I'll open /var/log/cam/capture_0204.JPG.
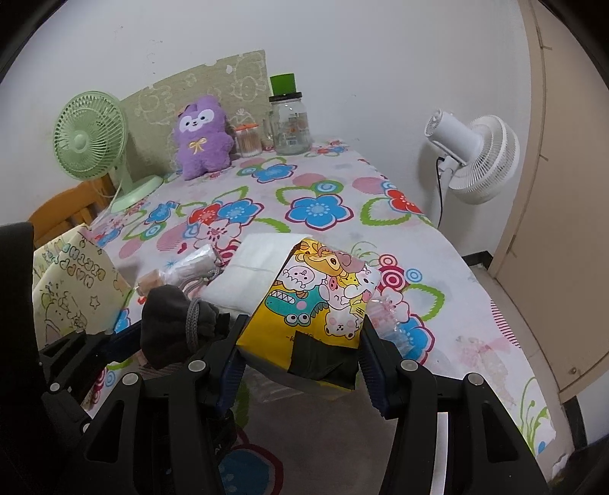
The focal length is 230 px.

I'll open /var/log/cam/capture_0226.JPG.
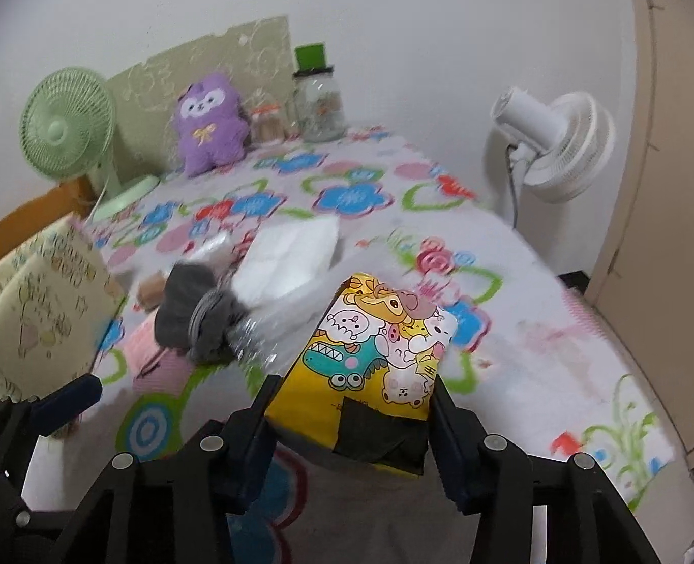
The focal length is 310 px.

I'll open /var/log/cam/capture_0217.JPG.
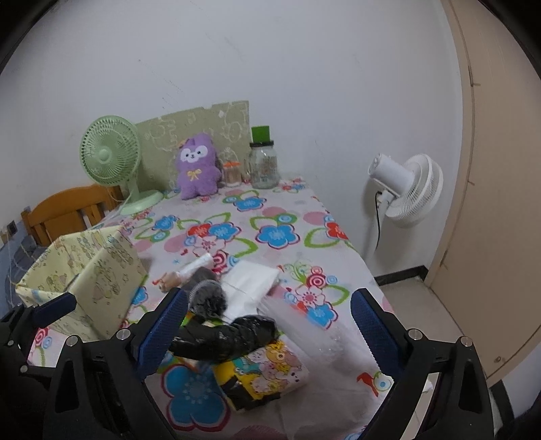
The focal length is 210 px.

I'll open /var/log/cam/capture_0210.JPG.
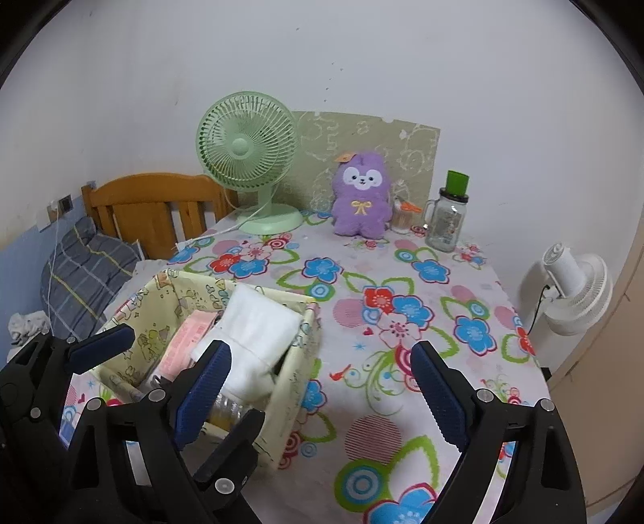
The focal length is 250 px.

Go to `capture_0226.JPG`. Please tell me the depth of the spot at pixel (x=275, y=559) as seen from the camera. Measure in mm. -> 88 millimeters.
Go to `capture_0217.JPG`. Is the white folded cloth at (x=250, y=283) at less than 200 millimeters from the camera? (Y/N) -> N
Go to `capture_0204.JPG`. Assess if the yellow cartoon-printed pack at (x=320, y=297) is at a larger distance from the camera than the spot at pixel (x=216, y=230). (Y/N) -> N
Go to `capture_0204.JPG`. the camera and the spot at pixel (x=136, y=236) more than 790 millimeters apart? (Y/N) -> N
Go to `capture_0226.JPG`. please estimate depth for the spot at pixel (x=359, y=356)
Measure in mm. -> Roughly 101 millimeters from the viewpoint.
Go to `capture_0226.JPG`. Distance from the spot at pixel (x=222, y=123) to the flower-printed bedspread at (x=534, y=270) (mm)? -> The distance is about 551 millimeters.
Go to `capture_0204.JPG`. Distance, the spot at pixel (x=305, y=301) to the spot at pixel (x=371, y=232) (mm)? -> It comes to 166 millimeters.
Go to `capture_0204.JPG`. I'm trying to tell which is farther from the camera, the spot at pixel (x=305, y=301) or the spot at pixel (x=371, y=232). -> The spot at pixel (x=371, y=232) sits farther back.
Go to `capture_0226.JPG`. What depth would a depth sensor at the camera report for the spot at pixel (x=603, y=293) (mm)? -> 983 millimeters from the camera.
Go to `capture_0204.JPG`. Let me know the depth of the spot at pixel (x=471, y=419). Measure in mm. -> 44 millimeters.
